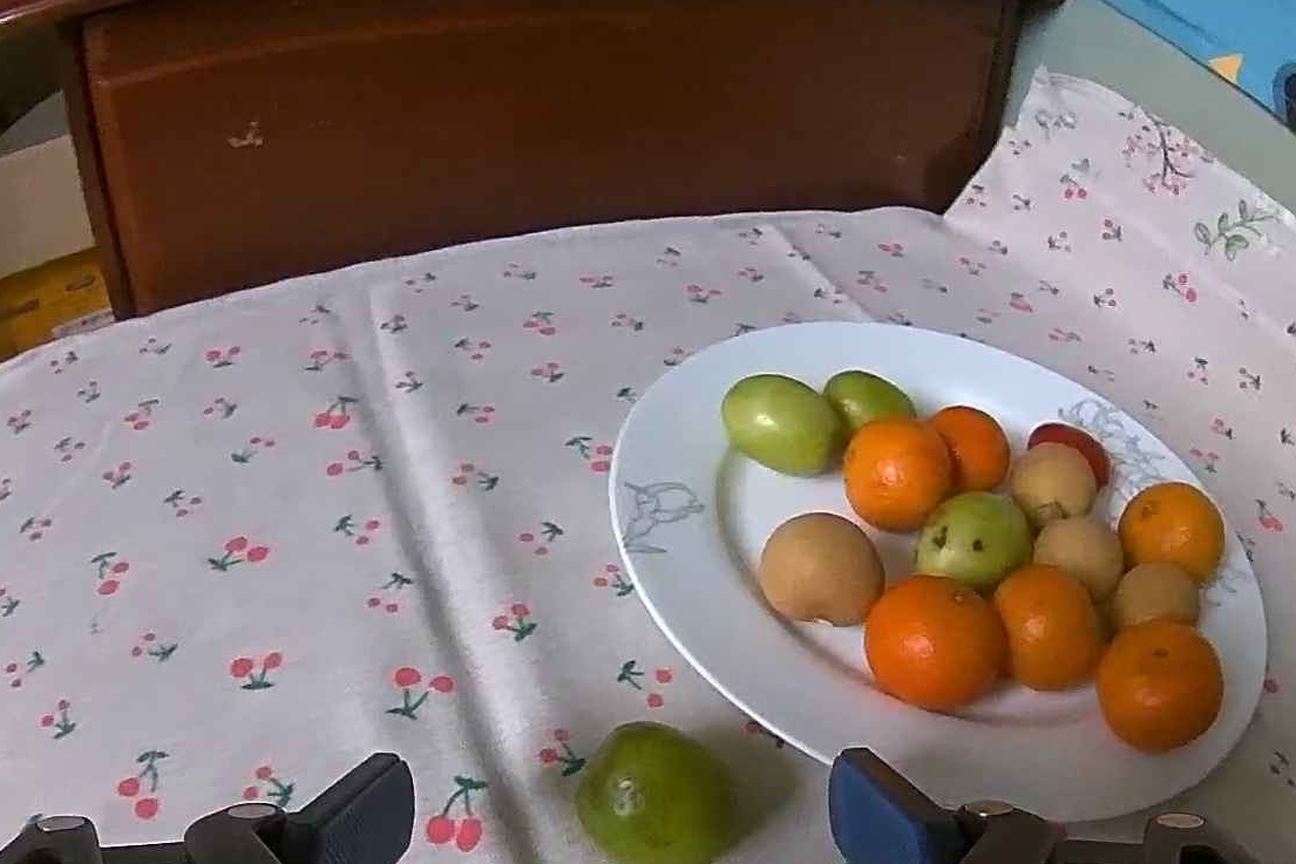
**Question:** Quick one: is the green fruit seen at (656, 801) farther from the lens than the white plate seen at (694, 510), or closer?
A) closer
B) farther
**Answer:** A

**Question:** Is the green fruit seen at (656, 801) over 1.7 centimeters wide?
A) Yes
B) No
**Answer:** A

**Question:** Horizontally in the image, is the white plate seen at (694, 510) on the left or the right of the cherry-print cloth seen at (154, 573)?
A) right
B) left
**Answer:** A

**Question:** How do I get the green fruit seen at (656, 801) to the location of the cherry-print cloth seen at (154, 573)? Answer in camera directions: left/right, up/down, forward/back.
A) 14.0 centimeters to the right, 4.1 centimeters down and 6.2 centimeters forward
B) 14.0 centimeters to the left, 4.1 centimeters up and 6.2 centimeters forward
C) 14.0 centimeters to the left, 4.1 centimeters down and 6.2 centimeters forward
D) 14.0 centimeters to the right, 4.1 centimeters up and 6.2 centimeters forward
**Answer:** B

